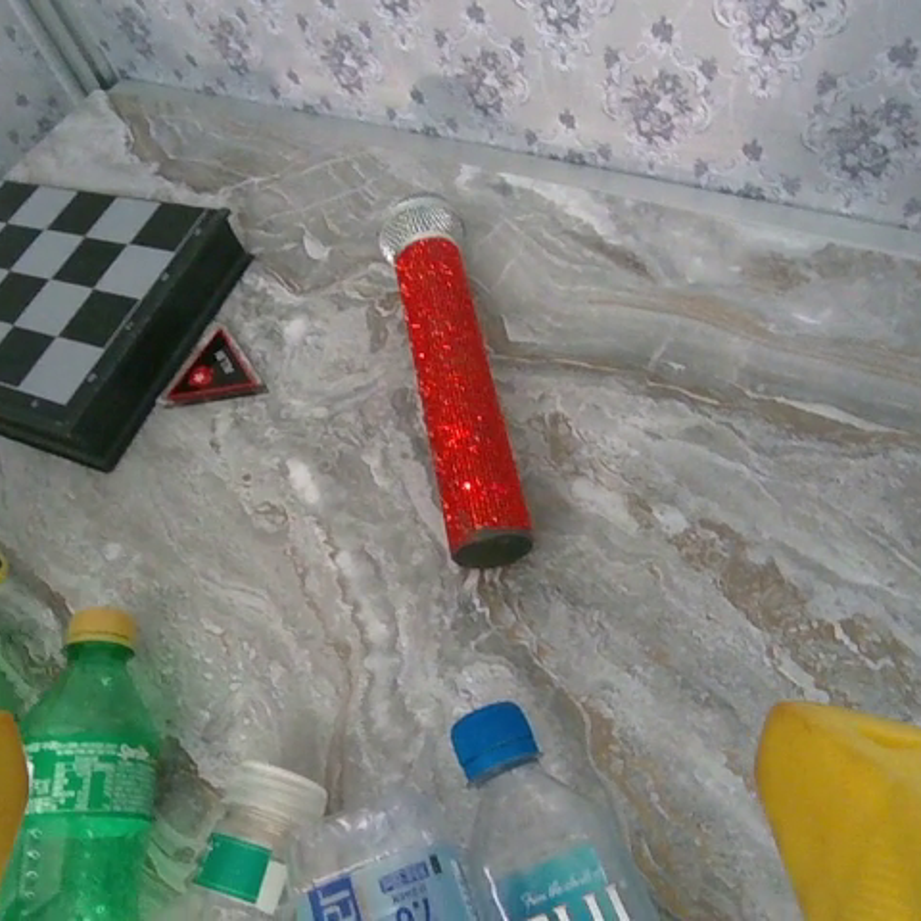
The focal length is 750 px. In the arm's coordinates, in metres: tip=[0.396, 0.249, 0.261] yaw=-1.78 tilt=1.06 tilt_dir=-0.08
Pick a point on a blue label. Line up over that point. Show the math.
Blue label: at (413, 883)
Spot straight below the gripper: (525, 881)
Gap right in the picture: about -0.037 m
Gap up in the picture: about 0.000 m
Picture right, in the arm's axes = (cos(yaw), sin(yaw)) = (cos(-1.78), sin(-1.78)) = (-0.208, -0.978)
Picture up, in the arm's axes = (-sin(yaw), cos(yaw)) = (0.978, -0.208)
Move = gap right * picture right + gap up * picture up = -0.037 * (-0.208, -0.978) + 0.000 * (0.978, -0.208) = (0.008, 0.036) m
Goal = tip + move = (0.396, 0.249) + (0.008, 0.036) = (0.404, 0.285) m
Length of the move = sqrt(0.008^2 + 0.036^2) = 0.037 m
Lined up to begin with (within 0.02 m)? 0.037 >= 0.02, so no
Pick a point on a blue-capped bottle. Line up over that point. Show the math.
Blue-capped bottle: at (549, 858)
Spot straight below the gripper: (525, 881)
Gap right in the picture: about 0.008 m
Gap up in the picture: about 0.006 m
Picture right, in the arm's axes = (cos(yaw), sin(yaw)) = (cos(-1.78), sin(-1.78)) = (-0.208, -0.978)
Picture up, in the arm's axes = (-sin(yaw), cos(yaw)) = (0.978, -0.208)
Move = gap right * picture right + gap up * picture up = 0.008 * (-0.208, -0.978) + 0.006 * (0.978, -0.208) = (0.004, -0.009) m
Goal = tip + move = (0.396, 0.249) + (0.004, -0.009) = (0.400, 0.240) m
Length of the move = sqrt(0.004^2 + (-0.009)^2) = 0.010 m
Lined up to begin with (within 0.02 m)? 0.010 < 0.02, so yes
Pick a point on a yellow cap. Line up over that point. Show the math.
Yellow cap: at (94, 624)
Spot straight below the gripper: (525, 881)
Gap right in the picture: about -0.184 m
Gap up in the picture: about 0.110 m
Picture right, in the arm's axes = (cos(yaw), sin(yaw)) = (cos(-1.78), sin(-1.78)) = (-0.208, -0.978)
Picture up, in the arm's axes = (-sin(yaw), cos(yaw)) = (0.978, -0.208)
Move = gap right * picture right + gap up * picture up = -0.184 * (-0.208, -0.978) + 0.110 * (0.978, -0.208) = (0.146, 0.157) m
Goal = tip + move = (0.396, 0.249) + (0.146, 0.157) = (0.542, 0.406) m
Length of the move = sqrt(0.146^2 + 0.157^2) = 0.214 m
Lined up to begin with (within 0.02 m)? 0.214 >= 0.02, so no
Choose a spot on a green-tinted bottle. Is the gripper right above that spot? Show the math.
Green-tinted bottle: at (89, 733)
Spot straight below the gripper: (525, 881)
Gap right in the picture: about -0.170 m
Gap up in the picture: about 0.058 m
Picture right, in the arm's axes = (cos(yaw), sin(yaw)) = (cos(-1.78), sin(-1.78)) = (-0.208, -0.978)
Picture up, in the arm's axes = (-sin(yaw), cos(yaw)) = (0.978, -0.208)
Move = gap right * picture right + gap up * picture up = -0.170 * (-0.208, -0.978) + 0.058 * (0.978, -0.208) = (0.092, 0.154) m
Goal = tip + move = (0.396, 0.249) + (0.092, 0.154) = (0.488, 0.403) m
Length of the move = sqrt(0.092^2 + 0.154^2) = 0.179 m
Lined up (within 0.02 m)? 0.179 >= 0.02, so no
